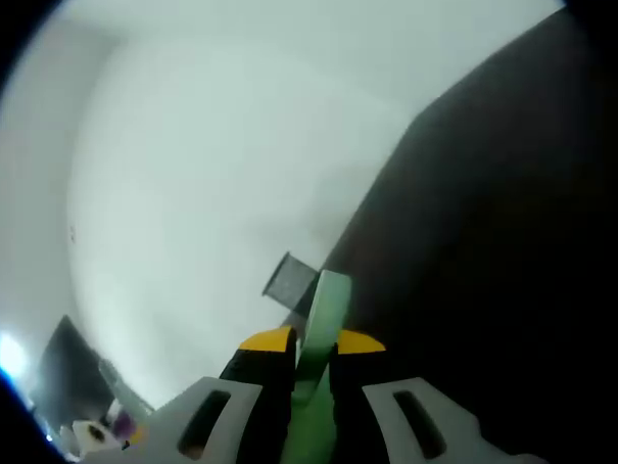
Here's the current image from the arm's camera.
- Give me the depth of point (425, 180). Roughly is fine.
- The range from the camera to point (425, 180) is 21 centimetres.
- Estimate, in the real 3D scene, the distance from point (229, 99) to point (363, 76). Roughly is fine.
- Taking depth into account, point (229, 99) and point (363, 76) are 39 centimetres apart.
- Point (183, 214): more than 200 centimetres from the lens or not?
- no
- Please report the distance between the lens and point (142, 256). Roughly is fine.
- From the look of it, point (142, 256) is 71 centimetres from the camera.
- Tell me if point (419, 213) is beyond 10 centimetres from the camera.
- yes
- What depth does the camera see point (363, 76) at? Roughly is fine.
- The z-distance from the camera to point (363, 76) is 41 centimetres.
